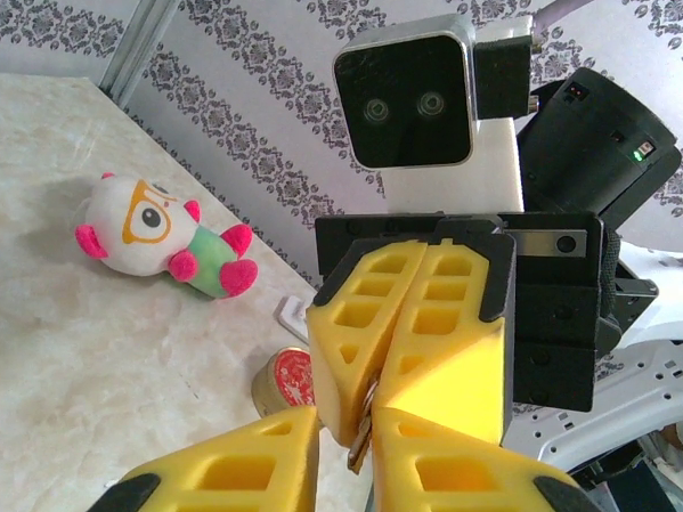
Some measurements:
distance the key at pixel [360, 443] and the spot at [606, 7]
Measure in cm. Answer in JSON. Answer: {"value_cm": 71.5}
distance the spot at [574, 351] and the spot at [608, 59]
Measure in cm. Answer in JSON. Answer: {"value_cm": 62.3}
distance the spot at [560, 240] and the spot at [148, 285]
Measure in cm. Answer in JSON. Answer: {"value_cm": 45.5}
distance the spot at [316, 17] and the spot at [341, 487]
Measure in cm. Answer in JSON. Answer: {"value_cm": 64.7}
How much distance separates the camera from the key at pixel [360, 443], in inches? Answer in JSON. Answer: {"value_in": 3.8}
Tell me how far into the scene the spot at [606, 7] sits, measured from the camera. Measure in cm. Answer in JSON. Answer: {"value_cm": 59.7}
